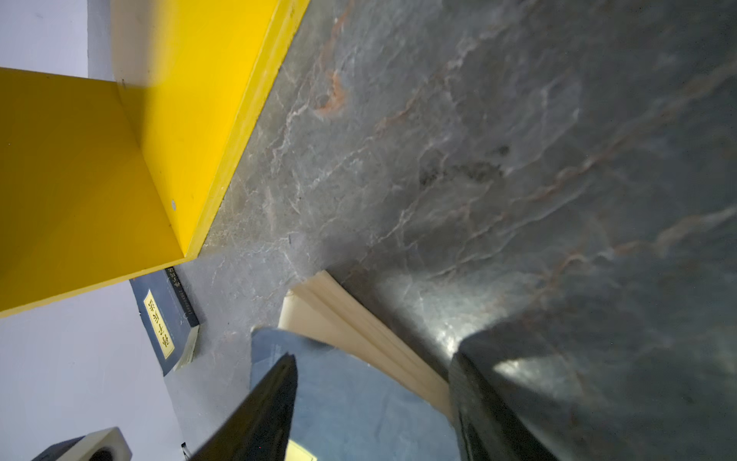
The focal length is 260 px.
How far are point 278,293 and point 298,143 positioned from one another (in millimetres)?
95

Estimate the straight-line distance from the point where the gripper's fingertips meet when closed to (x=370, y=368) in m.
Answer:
0.006

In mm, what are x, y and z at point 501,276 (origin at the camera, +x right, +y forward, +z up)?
(39, 79, -15)

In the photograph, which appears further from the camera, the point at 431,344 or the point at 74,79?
the point at 74,79

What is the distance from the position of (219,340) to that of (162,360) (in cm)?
18.8

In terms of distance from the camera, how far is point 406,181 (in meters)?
0.093

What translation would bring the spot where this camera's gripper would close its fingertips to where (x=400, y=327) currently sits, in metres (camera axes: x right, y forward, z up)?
(0.013, 0.015, 0.009)

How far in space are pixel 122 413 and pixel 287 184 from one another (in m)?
0.820

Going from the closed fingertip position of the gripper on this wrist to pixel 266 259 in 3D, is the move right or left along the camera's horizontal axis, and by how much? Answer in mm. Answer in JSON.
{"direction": "left", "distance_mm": 68}

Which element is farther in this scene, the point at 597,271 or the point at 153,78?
the point at 153,78

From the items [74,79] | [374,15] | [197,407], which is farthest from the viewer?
[197,407]

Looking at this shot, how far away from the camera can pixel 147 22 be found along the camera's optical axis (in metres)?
0.181

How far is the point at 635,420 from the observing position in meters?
0.066

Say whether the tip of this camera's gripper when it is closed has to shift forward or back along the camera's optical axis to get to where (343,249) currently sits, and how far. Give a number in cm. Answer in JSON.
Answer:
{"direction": "forward", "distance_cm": 2.7}

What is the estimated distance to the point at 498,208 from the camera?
0.076m

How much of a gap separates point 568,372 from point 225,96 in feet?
0.590

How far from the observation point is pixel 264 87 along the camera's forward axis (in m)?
0.128

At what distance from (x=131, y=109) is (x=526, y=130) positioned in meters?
0.335

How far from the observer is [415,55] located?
0.266 ft

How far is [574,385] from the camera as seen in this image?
0.073 metres

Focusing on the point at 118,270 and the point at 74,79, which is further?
the point at 74,79

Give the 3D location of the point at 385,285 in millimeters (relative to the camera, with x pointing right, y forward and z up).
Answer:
(6, 109, -25)

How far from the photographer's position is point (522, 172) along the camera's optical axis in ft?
0.229

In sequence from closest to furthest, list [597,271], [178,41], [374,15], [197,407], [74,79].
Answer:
[597,271] < [374,15] < [178,41] < [74,79] < [197,407]

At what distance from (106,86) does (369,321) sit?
345 millimetres

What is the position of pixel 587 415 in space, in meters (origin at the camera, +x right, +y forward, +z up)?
(0.060, 0.072, -0.051)

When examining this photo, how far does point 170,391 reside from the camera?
584 millimetres
